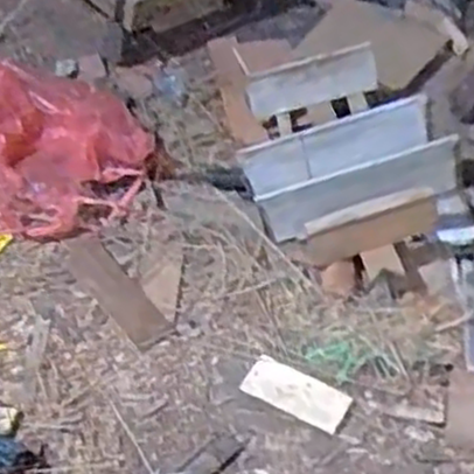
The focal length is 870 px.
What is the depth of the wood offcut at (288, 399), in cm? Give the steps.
Edge pixels: (249, 370), (344, 418)
Actual span: about 12.9 cm
Span in the image = sqrt((344 - 249)^2 + (418 - 370)^2) = 106 px
Distance from the camera = focal length * actual span / span in the image = 870 * 12.9 / 106 = 105.9 cm
